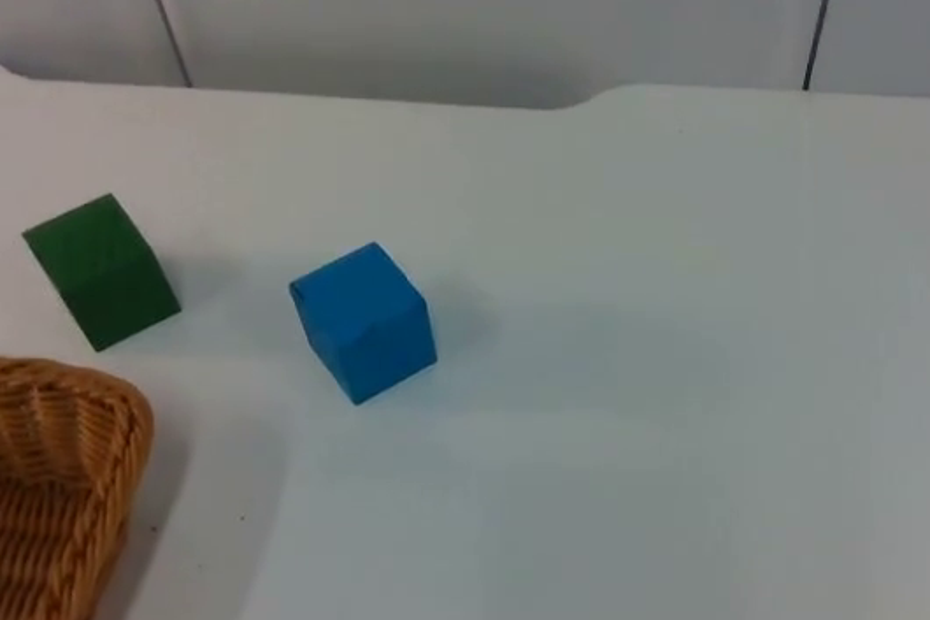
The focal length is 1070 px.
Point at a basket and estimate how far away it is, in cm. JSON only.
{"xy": [76, 424], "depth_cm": 48.4}
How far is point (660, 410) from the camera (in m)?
0.539
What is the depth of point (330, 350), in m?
0.513
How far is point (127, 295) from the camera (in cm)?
54.5
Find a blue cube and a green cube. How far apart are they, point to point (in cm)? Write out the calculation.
Blue cube: at (364, 317), depth ~ 50.8 cm
Green cube: at (102, 269), depth ~ 52.7 cm
Offset across the image ~ 13.2 cm
Depth offset = 52.7 - 50.8 = 1.9 cm
Distance = sqrt(offset across the image**2 + depth offset**2) = sqrt(13.2**2 + 1.9**2) = 13.3 cm
